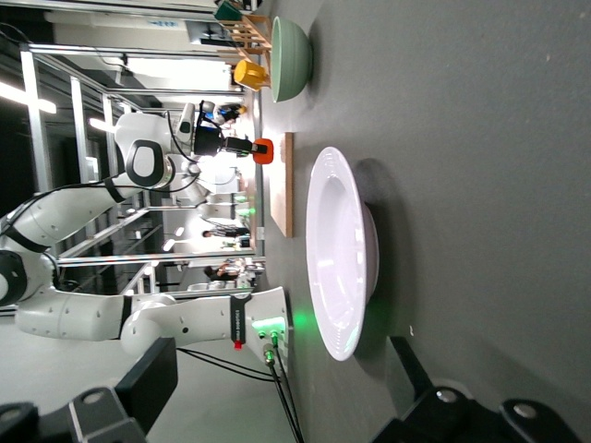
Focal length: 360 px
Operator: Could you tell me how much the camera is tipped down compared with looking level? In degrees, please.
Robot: 10
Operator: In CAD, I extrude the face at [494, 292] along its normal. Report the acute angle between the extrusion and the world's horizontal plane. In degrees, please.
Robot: 90
